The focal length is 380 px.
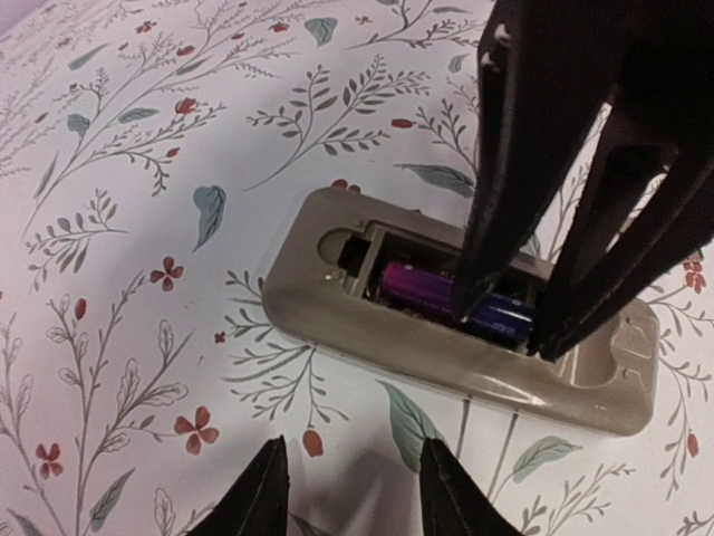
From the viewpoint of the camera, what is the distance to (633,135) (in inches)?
2.88

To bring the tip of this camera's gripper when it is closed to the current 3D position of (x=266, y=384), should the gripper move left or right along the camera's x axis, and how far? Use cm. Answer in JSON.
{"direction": "left", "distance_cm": 2.7}

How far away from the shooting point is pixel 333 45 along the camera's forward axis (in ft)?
0.594

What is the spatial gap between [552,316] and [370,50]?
6.37 inches

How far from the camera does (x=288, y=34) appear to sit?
0.186 meters

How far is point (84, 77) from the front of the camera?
175 mm

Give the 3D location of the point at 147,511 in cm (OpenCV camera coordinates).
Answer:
(-6.4, 7.7, 8.9)

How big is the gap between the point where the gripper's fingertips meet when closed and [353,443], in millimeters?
9

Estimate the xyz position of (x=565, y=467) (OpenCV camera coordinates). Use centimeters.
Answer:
(6.9, 6.6, 9.8)

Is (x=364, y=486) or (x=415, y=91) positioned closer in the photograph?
(x=364, y=486)

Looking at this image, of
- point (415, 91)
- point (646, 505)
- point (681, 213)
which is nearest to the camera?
point (681, 213)

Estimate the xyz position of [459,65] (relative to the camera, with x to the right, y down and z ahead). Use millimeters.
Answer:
(56, -104, 178)

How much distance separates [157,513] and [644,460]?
0.166m

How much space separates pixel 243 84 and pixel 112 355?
5.28 inches

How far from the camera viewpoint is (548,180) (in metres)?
0.059

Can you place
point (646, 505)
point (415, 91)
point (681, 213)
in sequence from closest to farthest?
1. point (681, 213)
2. point (646, 505)
3. point (415, 91)

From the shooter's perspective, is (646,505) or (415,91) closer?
(646,505)

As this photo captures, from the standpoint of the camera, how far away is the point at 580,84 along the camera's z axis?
48 millimetres

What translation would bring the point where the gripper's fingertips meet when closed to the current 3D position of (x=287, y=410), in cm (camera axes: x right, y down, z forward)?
(-2.0, -0.8, 1.3)

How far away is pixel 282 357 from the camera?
11.3 centimetres

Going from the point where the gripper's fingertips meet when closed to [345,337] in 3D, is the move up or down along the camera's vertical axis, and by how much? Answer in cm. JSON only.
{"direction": "up", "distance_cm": 3.3}

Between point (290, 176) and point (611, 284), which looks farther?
point (290, 176)

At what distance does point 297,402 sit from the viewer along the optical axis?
0.107 meters

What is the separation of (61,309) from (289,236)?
0.316 ft

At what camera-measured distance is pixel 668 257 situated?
58mm

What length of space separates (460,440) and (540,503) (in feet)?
0.118

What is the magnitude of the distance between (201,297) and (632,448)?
0.528ft
